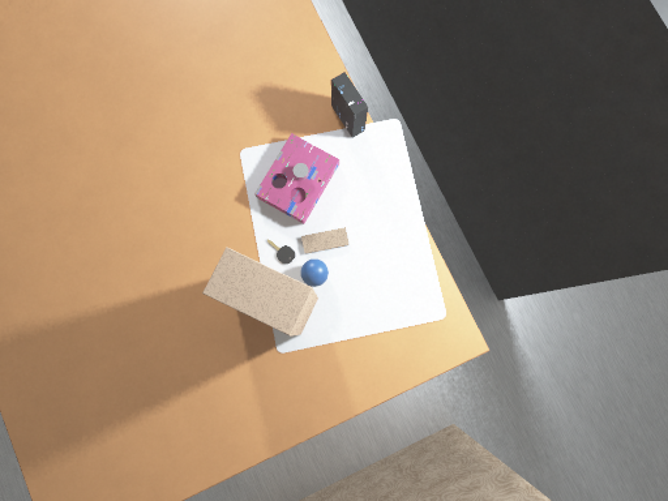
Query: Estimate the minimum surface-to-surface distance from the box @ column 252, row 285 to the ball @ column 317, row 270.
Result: 1 centimetre
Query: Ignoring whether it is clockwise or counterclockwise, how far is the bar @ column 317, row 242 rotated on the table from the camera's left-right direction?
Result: 11°
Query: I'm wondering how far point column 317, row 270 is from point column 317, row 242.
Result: 6 centimetres
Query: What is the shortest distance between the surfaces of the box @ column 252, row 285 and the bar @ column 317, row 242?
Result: 5 centimetres
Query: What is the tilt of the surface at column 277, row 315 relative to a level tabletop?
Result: 0°
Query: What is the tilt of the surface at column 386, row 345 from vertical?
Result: 90°
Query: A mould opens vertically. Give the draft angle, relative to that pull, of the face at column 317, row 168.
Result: 90°
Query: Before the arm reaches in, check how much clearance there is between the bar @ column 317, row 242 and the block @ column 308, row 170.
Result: 2 centimetres
